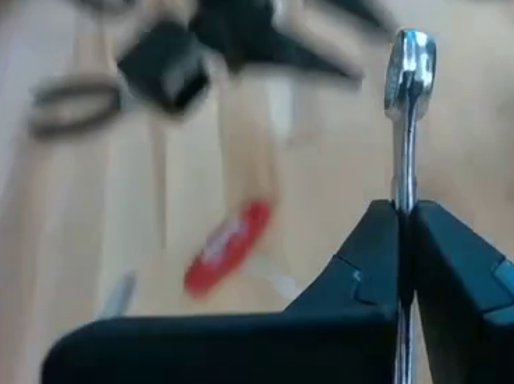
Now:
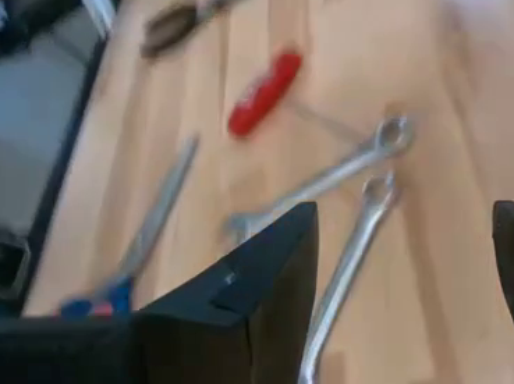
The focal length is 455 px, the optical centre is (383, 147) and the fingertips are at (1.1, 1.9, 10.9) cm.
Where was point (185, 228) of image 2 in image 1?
out of view
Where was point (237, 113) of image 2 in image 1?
[197, 267]
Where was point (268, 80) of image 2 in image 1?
[239, 234]
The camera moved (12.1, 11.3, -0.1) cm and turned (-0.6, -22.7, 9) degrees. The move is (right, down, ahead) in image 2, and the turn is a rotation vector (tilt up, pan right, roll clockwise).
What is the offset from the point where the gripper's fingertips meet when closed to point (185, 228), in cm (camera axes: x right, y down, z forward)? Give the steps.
In image 1: out of view, so can't triangulate
Depth ~ 30.9 cm
Right of the camera = (x - centre x) * depth / focal length = (185 - 383) * 30.9 / 455 = -13.4 cm
Down from the camera = (y - centre y) * depth / focal length = (228 - 147) * 30.9 / 455 = 5.5 cm
From the fingertips = (right, down, depth) - fingertips = (-13.4, 5.5, 30.9) - (1.1, 1.9, 10.9) = (-14.5, 3.6, 20.0) cm
Would closing now pinch that exact spot? no
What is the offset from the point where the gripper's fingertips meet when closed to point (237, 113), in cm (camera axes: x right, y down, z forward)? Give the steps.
In image 1: (197, 267)
Lens distortion: small
With the camera's turn undone = (197, 267) rotated by (0.6, 22.7, -9) degrees = (405, 266)
Disparity in x = 405 - 237 = 168 px
Pixels from centre = 405 - 383 = 22 px
Depth = (focal length * move right - pixels from centre * move ahead) / disparity = (455 * 12.1 - 22 * (-0.1)) / 168 = (5505.5 - (-2.2)) / 168 = 5507.7 / 168 = 32.8 cm
Right of the camera = (x - centre x) * depth / focal length = (237 - 383) * 32.8 / 455 = -10.5 cm
Down from the camera = (y - centre y) * depth / focal length = (113 - 147) * 32.8 / 455 = -2.5 cm
From the fingertips = (right, down, depth) - fingertips = (-10.5, -2.5, 32.8) - (1.1, 1.9, 10.9) = (-11.6, -4.4, 21.9) cm
Would closing now pinch that exact spot? no
